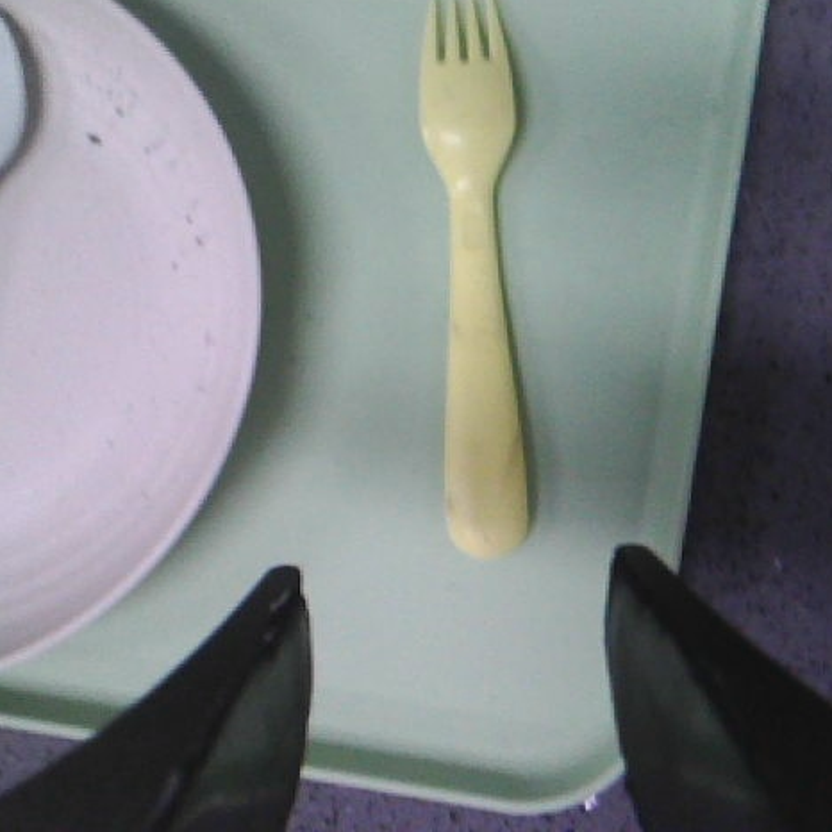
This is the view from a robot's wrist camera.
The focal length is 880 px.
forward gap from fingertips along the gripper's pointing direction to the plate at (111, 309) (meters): 0.134
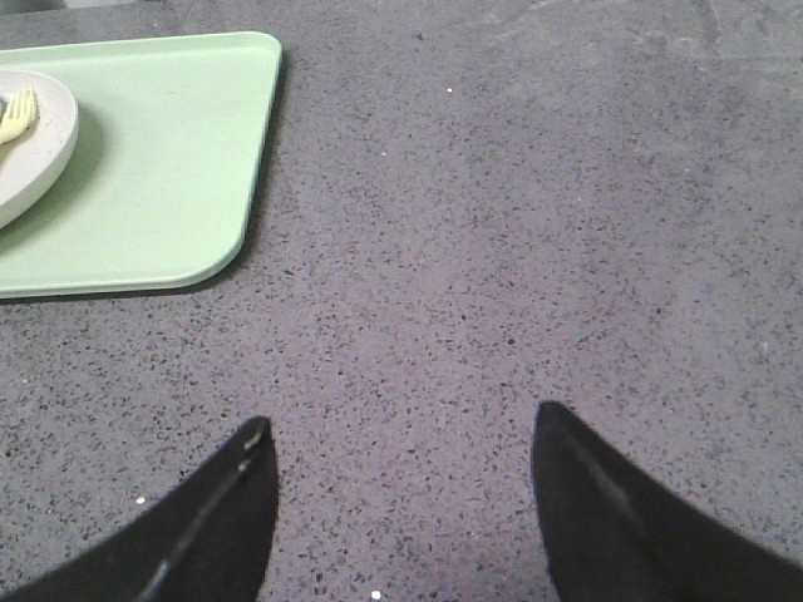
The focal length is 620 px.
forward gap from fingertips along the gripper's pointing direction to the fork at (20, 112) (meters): 0.354
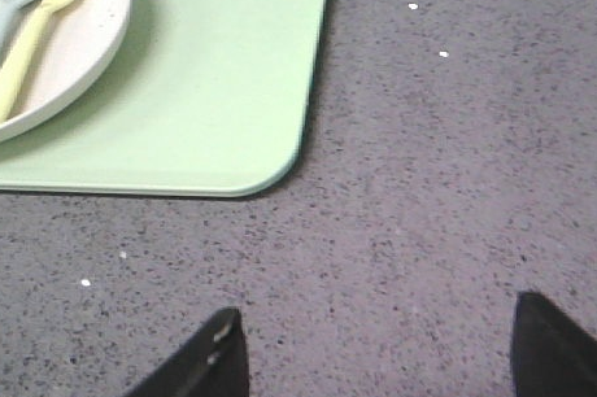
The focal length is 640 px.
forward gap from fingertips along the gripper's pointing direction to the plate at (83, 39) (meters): 0.317
